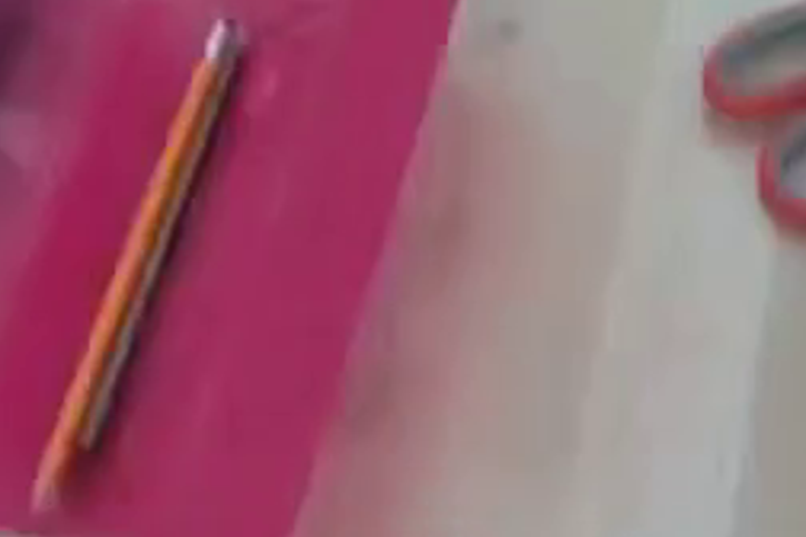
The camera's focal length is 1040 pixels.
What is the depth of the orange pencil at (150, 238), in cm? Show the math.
Physical size ≈ 17.9 cm
Edge pixels: (47, 506), (233, 23)
Apparent size = √((233 - 47)² + (506 - 23)²) = 518 px
Distance = focal length × physical size / apparent size = 1040 × 17.9 / 518 = 35.9 cm
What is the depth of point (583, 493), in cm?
29.1
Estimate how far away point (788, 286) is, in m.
0.296
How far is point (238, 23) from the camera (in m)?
0.369
